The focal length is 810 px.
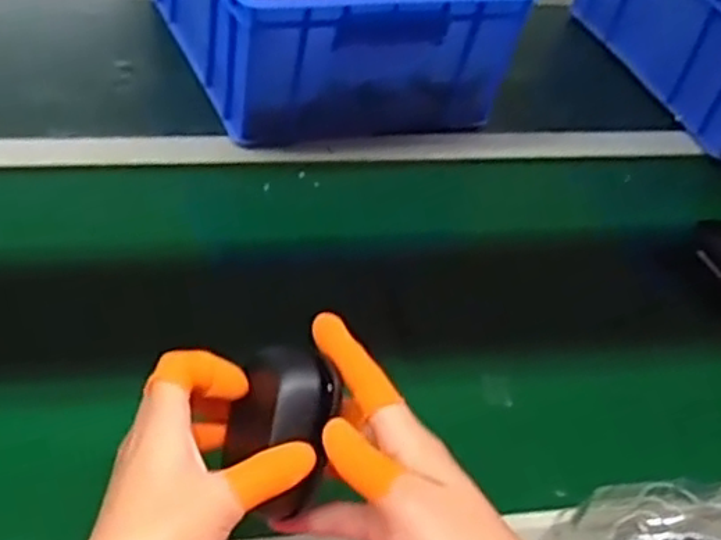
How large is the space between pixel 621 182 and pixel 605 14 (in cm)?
28.7

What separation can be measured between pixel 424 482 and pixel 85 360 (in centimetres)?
37.8

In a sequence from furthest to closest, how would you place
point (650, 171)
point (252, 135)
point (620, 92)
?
point (620, 92), point (650, 171), point (252, 135)

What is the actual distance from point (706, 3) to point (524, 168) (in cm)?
25.7

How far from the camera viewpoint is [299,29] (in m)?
0.732

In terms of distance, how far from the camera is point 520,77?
1.183 metres

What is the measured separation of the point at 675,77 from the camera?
99.3 centimetres

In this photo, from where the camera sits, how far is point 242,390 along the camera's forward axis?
40.8cm

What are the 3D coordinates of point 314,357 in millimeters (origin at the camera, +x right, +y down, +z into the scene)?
(-25, 45, 406)

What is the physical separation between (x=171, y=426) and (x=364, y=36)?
502 millimetres

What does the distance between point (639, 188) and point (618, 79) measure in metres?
0.210

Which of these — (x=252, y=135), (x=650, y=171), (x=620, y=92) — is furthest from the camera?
(x=620, y=92)

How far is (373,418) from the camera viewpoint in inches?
15.38

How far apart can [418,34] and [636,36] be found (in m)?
0.388

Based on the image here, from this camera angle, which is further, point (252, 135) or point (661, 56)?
point (661, 56)

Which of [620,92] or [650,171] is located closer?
[650,171]

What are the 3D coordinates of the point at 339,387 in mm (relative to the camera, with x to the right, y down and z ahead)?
(-13, 59, 398)

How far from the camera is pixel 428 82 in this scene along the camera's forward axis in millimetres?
830

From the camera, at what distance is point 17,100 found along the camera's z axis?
77.9 cm

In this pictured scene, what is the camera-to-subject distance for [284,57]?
0.742 m

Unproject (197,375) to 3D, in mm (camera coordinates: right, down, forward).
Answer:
(-83, 53, 396)

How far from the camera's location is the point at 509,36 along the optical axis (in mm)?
838
